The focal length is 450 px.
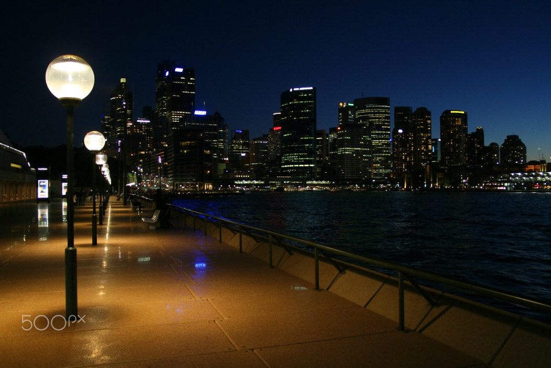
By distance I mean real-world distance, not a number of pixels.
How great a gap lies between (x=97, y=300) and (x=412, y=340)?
15.3 ft

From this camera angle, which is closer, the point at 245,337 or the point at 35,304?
the point at 245,337

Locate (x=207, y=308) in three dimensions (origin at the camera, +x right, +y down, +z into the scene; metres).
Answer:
(-0.97, 1.77, 6.45)

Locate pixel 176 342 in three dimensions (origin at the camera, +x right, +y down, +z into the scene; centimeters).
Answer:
(-109, 176, 504)

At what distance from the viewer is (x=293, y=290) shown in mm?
7668

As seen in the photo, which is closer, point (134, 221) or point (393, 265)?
point (393, 265)

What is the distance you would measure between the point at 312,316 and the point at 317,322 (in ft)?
0.93

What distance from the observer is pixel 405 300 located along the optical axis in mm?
6230

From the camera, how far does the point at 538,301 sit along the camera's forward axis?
409 centimetres

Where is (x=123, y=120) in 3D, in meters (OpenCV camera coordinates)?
(-13.61, -5.70, 40.84)

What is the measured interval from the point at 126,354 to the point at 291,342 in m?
1.77

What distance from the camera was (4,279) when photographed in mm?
8477

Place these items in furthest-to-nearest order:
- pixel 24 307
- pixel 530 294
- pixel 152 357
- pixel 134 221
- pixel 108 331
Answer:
pixel 134 221
pixel 530 294
pixel 24 307
pixel 108 331
pixel 152 357

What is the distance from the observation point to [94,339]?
16.9 ft

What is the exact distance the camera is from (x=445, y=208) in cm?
7931

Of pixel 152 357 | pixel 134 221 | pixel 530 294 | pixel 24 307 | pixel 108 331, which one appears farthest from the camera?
pixel 134 221

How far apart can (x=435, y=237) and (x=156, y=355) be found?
31.4m

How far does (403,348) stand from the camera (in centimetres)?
490

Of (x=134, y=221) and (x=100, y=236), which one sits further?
(x=134, y=221)

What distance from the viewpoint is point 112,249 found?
1274 centimetres

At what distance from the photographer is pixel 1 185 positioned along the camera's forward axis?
48844 mm

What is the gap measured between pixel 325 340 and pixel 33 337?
333 cm

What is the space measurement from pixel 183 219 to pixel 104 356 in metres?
18.8
